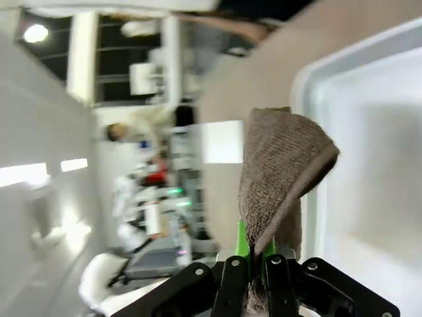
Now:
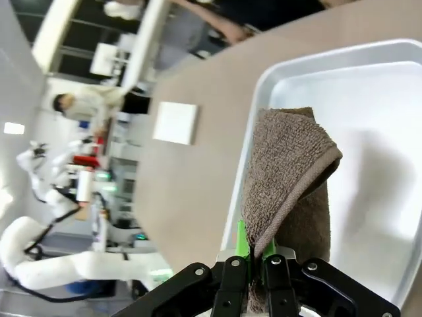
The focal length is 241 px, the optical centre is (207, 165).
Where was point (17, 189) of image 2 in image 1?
[93, 219]
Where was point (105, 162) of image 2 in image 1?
[173, 179]
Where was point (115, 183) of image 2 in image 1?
[188, 197]
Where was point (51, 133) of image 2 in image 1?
[114, 160]
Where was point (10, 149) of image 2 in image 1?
[77, 184]
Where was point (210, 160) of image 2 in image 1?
hidden
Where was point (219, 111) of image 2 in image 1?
hidden
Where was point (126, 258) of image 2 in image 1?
hidden
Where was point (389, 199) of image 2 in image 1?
out of view
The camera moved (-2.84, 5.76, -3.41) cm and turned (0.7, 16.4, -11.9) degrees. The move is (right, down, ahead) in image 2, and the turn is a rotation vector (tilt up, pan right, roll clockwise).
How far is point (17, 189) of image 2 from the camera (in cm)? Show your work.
Same point in image 1: (93, 219)
Lens distortion: too large to triangulate
Depth ≈ 382.0 cm
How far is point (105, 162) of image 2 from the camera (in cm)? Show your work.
Same point in image 1: (173, 179)
Lens distortion: too large to triangulate
Depth ≈ 220.4 cm
